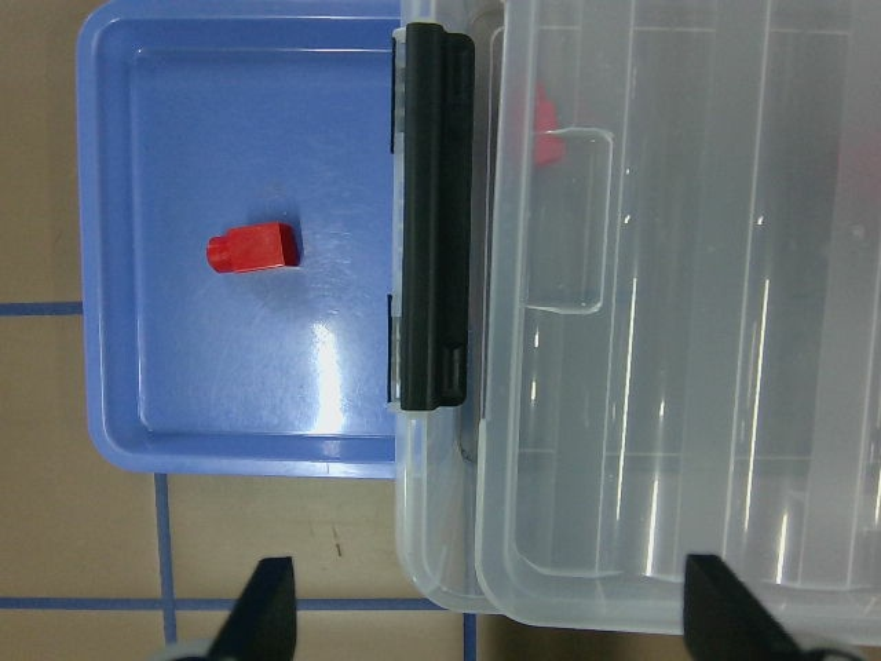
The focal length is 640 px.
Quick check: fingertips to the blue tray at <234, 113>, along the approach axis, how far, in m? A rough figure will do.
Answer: 0.33 m.
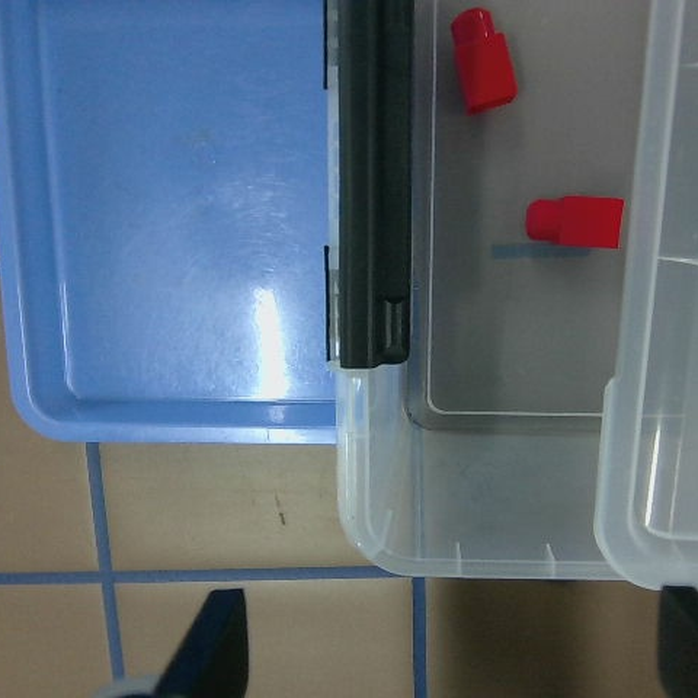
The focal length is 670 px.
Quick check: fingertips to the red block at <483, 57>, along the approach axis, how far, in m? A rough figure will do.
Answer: 0.27 m.
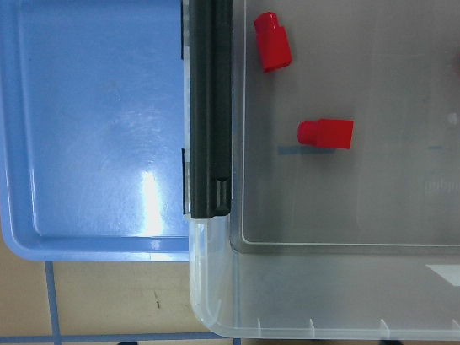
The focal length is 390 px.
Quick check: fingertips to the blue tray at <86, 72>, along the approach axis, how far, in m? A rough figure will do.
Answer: 0.32 m.
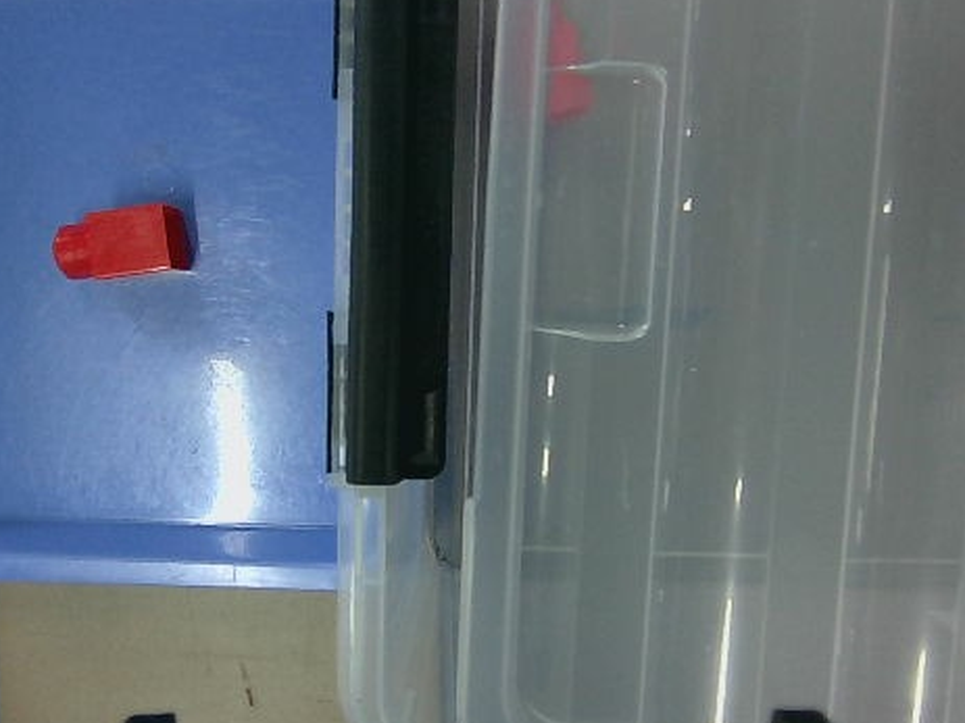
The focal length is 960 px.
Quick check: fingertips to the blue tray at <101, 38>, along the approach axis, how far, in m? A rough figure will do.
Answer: 0.33 m.
